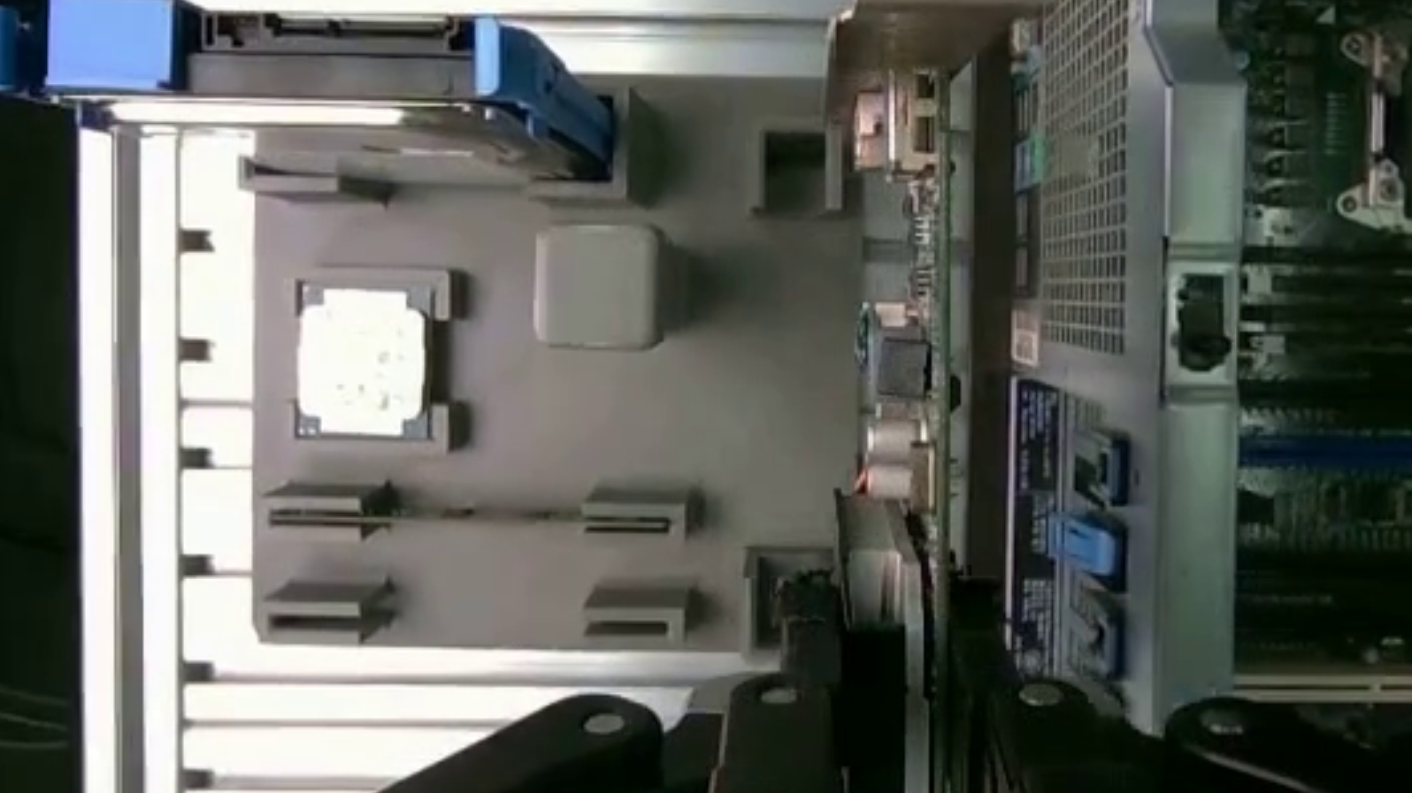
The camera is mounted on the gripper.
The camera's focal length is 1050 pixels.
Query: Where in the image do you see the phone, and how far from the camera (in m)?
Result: I can't tell, because I don't see any phone.
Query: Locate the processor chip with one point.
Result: 359,356
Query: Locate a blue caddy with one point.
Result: 330,78
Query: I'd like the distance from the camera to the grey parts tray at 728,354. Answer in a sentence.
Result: The camera is 0.376 m from the grey parts tray at 728,354.
